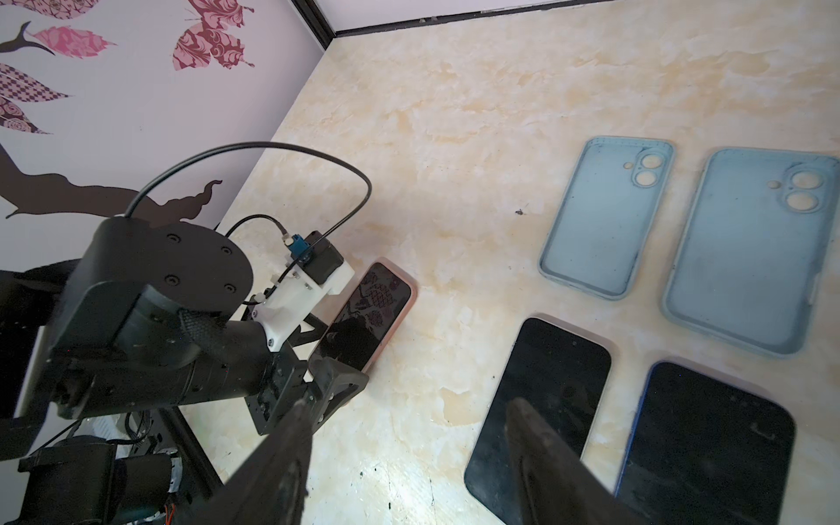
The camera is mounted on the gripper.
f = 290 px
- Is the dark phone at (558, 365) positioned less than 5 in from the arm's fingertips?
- no
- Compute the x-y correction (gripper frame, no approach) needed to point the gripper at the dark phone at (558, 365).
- 5.0 in right; 4.0 in down
